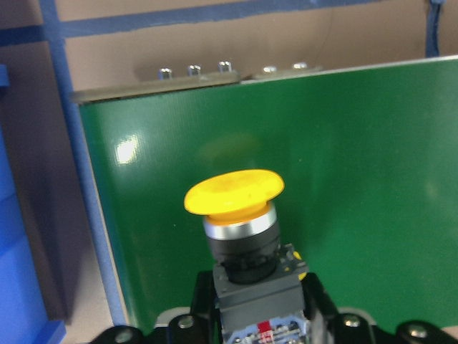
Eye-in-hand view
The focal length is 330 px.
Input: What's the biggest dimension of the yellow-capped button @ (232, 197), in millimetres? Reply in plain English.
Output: The length of the yellow-capped button @ (232, 197) is about 44 mm.
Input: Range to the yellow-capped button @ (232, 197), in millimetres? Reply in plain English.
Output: In camera coordinates, the yellow-capped button @ (232, 197) has a depth of 133 mm.
